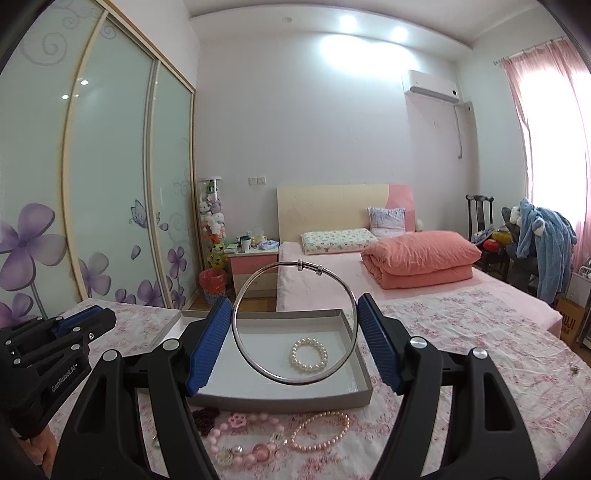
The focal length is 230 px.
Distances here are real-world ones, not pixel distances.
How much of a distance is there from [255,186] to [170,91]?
1.31 m

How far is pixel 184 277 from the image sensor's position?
6.236ft

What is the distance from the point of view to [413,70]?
1.85 m

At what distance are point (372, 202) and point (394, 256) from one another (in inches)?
48.40

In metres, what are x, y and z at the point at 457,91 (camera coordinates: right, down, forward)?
(2.227, -2.036, 2.009)

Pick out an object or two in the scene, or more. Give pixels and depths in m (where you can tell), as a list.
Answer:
- silver bangle (294, 321)
- pink charm strand (244, 439)
- grey tray (259, 401): 0.205 m
- pink bead bracelet (320, 431)

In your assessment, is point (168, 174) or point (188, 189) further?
point (188, 189)

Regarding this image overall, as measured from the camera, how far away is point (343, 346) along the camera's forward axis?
341 millimetres

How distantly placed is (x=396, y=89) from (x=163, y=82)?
245.4 cm

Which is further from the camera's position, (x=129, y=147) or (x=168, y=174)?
(x=168, y=174)

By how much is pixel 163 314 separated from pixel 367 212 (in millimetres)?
2147

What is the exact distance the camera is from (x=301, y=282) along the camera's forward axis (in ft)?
4.53

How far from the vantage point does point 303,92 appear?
2.07 m

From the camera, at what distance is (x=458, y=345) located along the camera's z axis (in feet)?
0.93

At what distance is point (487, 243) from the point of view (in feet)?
5.24

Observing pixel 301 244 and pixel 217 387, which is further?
pixel 301 244

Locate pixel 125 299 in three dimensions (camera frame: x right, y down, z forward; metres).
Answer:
(-1.027, 0.358, 1.061)

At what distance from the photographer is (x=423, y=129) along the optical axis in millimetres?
2172
